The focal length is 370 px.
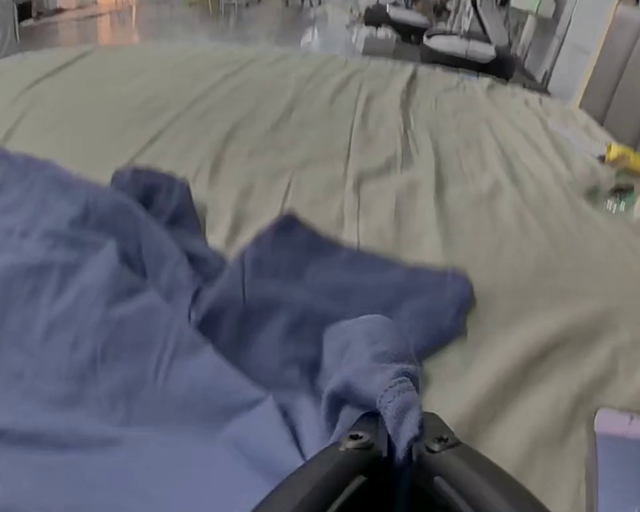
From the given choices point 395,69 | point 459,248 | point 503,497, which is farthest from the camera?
point 395,69

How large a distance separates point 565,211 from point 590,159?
0.835ft

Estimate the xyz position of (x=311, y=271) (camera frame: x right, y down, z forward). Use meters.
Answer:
(-0.007, 0.012, 0.290)

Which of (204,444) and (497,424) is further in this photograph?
(497,424)

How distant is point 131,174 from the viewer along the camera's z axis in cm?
35.2

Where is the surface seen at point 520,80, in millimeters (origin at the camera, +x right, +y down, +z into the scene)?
(1774, -1653, 2856)

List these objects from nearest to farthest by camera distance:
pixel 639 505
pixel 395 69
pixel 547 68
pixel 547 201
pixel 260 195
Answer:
pixel 639 505 < pixel 260 195 < pixel 547 201 < pixel 395 69 < pixel 547 68

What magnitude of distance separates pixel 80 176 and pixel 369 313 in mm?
369

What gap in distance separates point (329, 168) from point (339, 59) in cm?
53.6

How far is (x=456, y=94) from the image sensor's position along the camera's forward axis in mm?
709

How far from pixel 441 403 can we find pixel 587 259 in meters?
0.26

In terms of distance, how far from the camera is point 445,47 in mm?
2289

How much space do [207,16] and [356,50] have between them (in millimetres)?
2419

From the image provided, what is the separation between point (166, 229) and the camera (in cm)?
30.6

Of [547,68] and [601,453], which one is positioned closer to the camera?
[601,453]

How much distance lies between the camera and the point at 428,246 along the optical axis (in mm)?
336

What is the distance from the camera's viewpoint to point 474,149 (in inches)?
19.90

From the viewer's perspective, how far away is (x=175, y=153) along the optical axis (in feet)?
1.41

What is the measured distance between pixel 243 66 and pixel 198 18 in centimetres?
434.0

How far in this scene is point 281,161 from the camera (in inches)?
16.87

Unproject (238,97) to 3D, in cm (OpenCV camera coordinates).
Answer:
(-14.2, -25.6, 57.6)

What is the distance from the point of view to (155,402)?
19.0cm

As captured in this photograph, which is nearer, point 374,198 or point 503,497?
point 503,497
